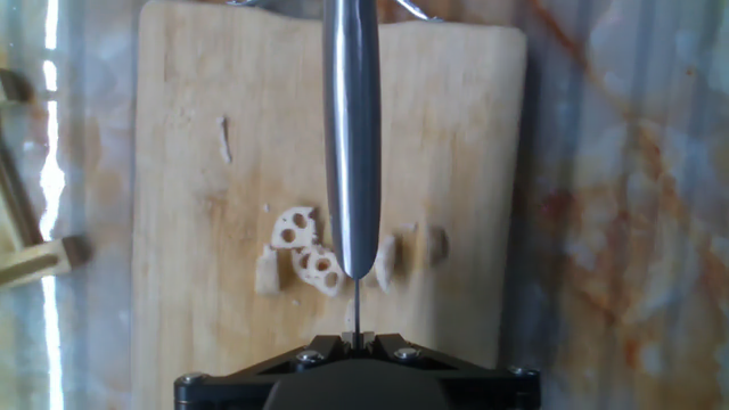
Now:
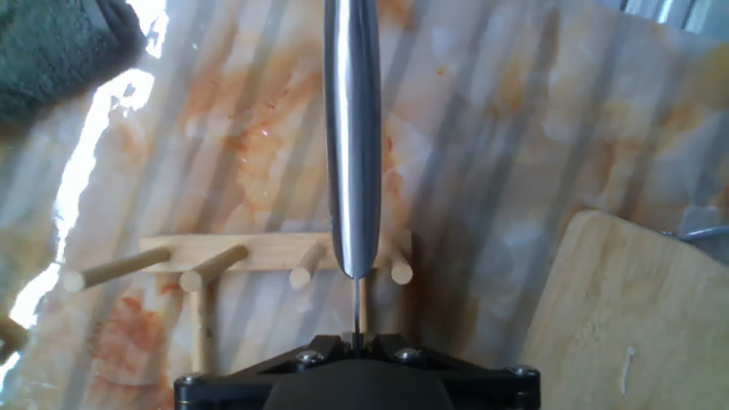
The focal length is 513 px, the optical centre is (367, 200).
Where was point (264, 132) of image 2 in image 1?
out of view
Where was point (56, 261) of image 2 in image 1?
out of view
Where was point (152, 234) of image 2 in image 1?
out of view
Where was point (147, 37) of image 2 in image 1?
out of view
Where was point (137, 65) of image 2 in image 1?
out of view
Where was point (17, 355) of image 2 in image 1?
out of view
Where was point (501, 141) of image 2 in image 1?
out of view
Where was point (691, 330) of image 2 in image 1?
[274, 87]
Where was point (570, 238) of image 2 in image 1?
[139, 33]
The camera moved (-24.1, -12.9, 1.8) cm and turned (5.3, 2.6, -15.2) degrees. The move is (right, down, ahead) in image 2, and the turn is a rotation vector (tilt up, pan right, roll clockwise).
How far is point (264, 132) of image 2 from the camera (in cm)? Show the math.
Same point in image 1: out of view, so can't triangulate
Depth ~ 30.8 cm
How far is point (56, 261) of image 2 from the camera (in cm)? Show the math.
Same point in image 1: out of view, so can't triangulate
Depth ~ 30.7 cm
